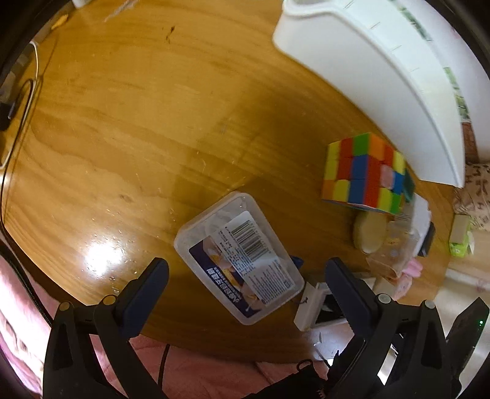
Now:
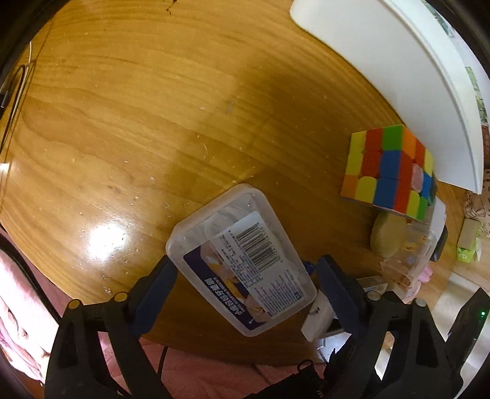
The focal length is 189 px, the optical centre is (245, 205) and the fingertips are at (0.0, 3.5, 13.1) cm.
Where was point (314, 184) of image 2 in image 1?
[296, 190]
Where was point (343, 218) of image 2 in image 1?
[325, 218]
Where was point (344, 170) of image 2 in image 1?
[323, 176]
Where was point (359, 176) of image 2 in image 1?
[335, 180]
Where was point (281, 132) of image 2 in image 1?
[267, 146]
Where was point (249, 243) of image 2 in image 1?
[242, 236]
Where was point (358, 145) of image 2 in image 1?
[333, 153]
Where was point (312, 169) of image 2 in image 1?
[294, 177]
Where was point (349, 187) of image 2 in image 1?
[328, 190]
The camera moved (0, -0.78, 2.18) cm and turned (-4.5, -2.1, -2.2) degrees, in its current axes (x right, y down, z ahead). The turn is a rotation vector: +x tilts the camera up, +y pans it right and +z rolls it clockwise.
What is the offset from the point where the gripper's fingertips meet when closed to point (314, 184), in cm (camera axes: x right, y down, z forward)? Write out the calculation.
Match in image 1: (296, 190)
Lens distortion: small
Without the rotation = (296, 190) rotated by (4.5, 2.1, 2.2) degrees = (305, 177)
Disparity in x = 305 − 314 = -9 px, too small to triangulate
Depth by eye ≈ 12.3 cm
Right of the camera ≈ 4.7 cm
Down from the camera ≈ -1.4 cm
From the fingertips = (right, down, depth) − fingertips = (4.7, -1.4, 12.3) − (0.0, 3.5, 13.1) = (4.7, -4.9, -0.8) cm
Would closing now pinch that exact spot? no
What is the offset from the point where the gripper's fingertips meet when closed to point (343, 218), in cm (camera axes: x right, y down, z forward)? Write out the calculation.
Match in image 1: (325, 218)
Lens distortion: significant, but it mostly cancels in the depth
Without the rotation = (325, 218) rotated by (4.5, 2.1, 2.2) degrees = (333, 206)
Disparity in y = 206 − 218 = -12 px
Pixels from centre = 206 − 205 = 1 px
Depth = (focal length × move down − pixels from centre × move ahead) ÷ disparity = (189 × (-0.78) − 1 × 2.18) ÷ (-12) = (-147.42 − 2.18) ÷ (-12) = -149.6 ÷ (-12) = 12.5 cm
Right of the camera ≈ 7.2 cm
Down from the camera ≈ 1.0 cm
From the fingertips = (right, down, depth) − fingertips = (7.2, 1.0, 12.5) − (0.0, 3.5, 13.1) = (7.2, -2.5, -0.6) cm
Would closing now pinch that exact spot? no
